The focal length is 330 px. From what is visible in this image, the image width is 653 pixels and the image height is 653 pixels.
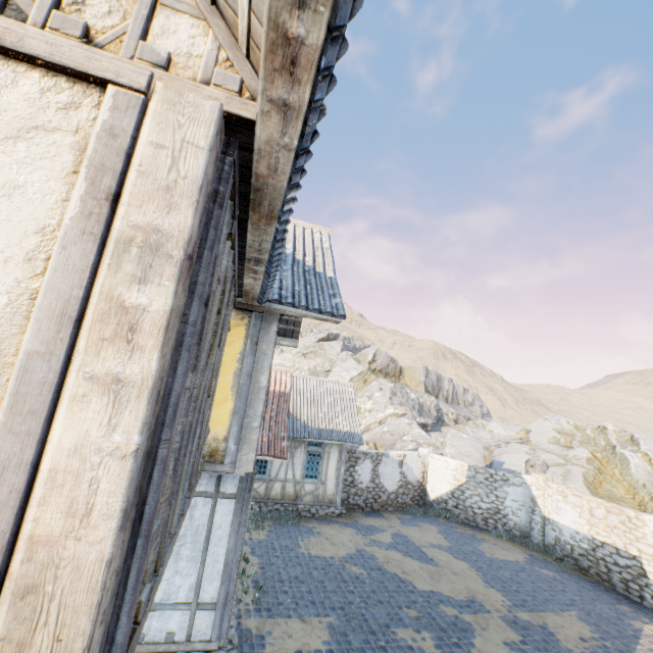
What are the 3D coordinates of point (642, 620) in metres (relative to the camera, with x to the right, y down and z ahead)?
(9.97, 9.29, 10.30)

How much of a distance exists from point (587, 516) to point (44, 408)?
1869 cm

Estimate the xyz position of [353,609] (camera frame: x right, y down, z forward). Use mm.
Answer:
(733, 7676, 8852)

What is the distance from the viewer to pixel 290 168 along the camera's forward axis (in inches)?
84.9

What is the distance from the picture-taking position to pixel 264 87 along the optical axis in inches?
62.7

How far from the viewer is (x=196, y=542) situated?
5.86 metres

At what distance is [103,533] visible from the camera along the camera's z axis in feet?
4.43

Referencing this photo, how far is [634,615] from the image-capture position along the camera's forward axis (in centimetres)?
1054

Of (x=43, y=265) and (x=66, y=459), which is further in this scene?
(x=43, y=265)

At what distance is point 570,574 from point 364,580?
892 cm

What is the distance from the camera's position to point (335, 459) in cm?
1608

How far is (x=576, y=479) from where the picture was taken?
56.2 ft

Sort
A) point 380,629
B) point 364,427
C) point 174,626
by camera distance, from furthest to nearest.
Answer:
point 364,427, point 380,629, point 174,626

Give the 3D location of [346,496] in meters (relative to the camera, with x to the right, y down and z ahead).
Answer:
(0.99, 8.50, 16.33)

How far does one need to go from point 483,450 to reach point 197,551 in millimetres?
20110

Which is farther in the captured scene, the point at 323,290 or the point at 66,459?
the point at 323,290

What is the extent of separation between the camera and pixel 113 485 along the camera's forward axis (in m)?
1.39

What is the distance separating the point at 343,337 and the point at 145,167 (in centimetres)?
5681

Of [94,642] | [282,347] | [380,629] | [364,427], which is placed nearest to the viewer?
[94,642]

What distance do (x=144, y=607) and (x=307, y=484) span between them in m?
14.9

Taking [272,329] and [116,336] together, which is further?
[272,329]

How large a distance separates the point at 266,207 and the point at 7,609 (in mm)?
2588

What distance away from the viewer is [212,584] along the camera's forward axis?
5.82 m
